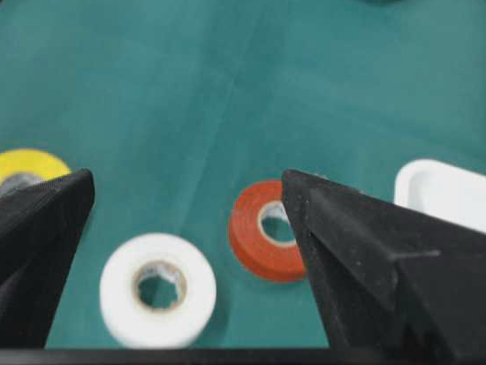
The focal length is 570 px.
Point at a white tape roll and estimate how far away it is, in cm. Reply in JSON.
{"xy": [139, 325], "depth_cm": 35.1}
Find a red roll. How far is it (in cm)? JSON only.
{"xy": [270, 259], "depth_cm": 39.0}
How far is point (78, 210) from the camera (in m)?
0.142
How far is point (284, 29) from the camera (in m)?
0.558
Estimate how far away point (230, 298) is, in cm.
38.9
